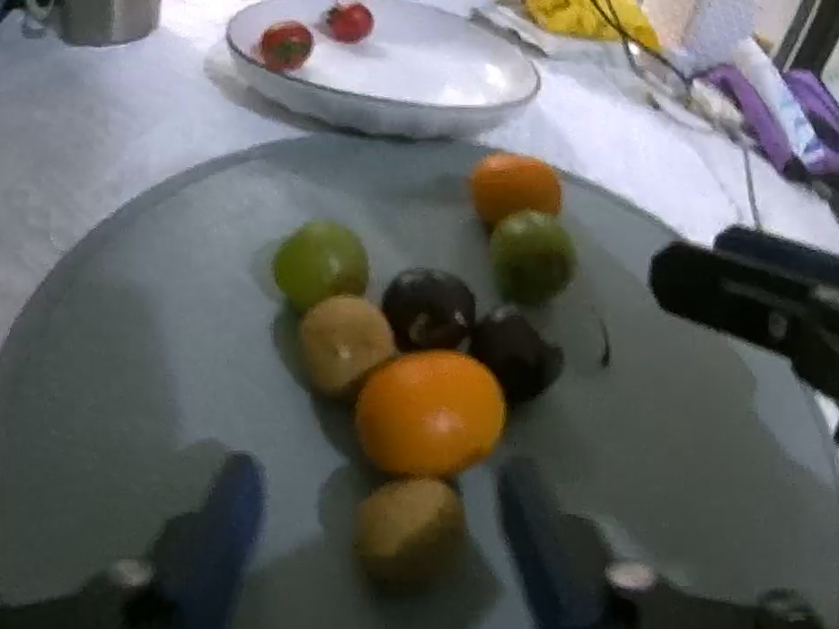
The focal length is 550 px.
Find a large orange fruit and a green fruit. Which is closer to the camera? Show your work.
Large orange fruit: pixel (428, 411), depth ~ 12.2 cm
Green fruit: pixel (323, 261), depth ~ 15.5 cm
Depths: 12.2 < 15.5
Answer: large orange fruit
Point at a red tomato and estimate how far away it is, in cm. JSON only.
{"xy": [288, 41], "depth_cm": 26.2}
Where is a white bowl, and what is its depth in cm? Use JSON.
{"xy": [428, 74], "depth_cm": 30.6}
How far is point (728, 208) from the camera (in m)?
0.287
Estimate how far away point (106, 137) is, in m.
0.219
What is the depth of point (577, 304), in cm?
19.8
